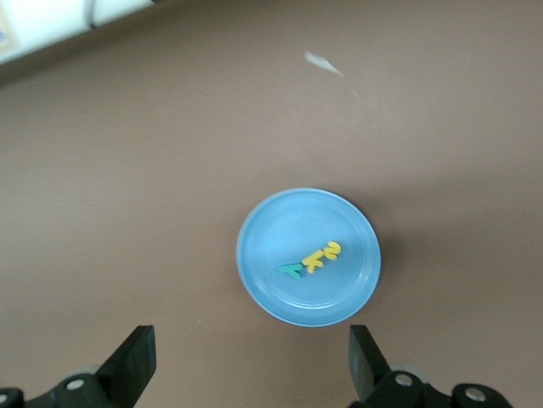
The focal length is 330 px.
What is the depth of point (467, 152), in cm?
40.9
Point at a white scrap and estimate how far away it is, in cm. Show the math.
Location: (322, 62)
Edges: (304, 53), (341, 72)
Size in the image = √((341 - 304)² + (72 - 53)²) = 42 px
Physical size ≈ 5.5 cm
Depth = focal length × physical size / size in the image = 330 × 5.5 / 42 = 43.2 cm
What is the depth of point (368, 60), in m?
0.416
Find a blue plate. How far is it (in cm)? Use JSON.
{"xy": [280, 221], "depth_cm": 46.7}
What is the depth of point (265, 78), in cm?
44.7
